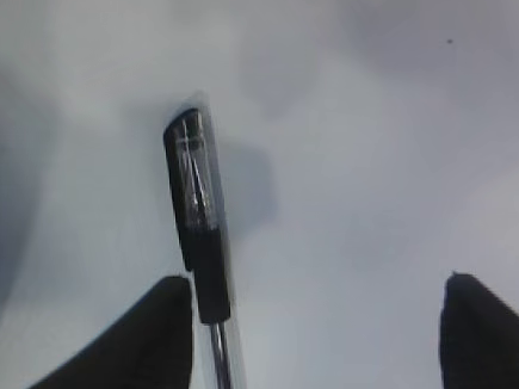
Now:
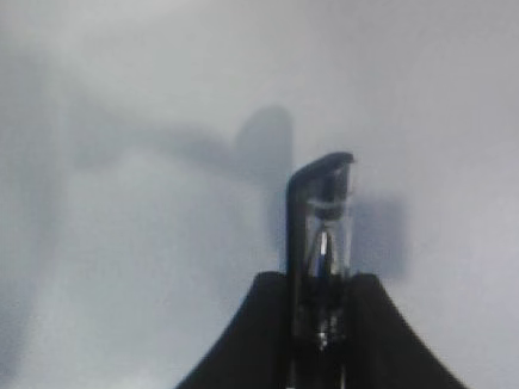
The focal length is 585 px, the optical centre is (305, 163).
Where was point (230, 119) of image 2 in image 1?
[169, 43]
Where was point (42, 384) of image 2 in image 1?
[55, 238]
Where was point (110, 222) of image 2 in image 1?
[94, 119]
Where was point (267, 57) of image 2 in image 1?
[189, 0]
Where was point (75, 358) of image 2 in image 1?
[77, 218]
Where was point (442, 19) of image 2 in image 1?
out of view
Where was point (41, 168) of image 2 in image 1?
[45, 85]
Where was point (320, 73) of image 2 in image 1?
[225, 8]
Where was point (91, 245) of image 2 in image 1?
[82, 136]
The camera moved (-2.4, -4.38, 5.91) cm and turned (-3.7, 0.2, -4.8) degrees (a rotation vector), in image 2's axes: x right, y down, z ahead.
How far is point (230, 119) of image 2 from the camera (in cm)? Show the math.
In image 1: (169, 43)
Lens distortion: small
Corrected for the turn = (169, 43) rotated by (3.7, -0.2, 4.8) degrees = (177, -8)
Disparity in y = -8 - 119 = -127 px
Pixels from centre = -8 - 163 = -171 px
Depth = (focal length * move down - pixels from centre * move ahead) / disparity = (585 * (-4.38) - (-171) * 5.91) / (-127) = (-2562.3 - (-1010.61)) / (-127) = -1551.69 / (-127) = 12.2 cm
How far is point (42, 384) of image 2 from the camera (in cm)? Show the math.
In image 1: (55, 238)
Lens distortion: small
Corrected for the turn = (55, 238) rotated by (3.7, -0.2, 4.8) degrees = (50, 179)
Disparity in y = 179 - 384 = -205 px
Pixels from centre = 179 - 163 = 16 px
Depth = (focal length * move down - pixels from centre * move ahead) / disparity = (585 * (-4.38) - 16 * 5.91) / (-205) = (-2562.3 - 94.56) / (-205) = -2656.86 / (-205) = 13.0 cm
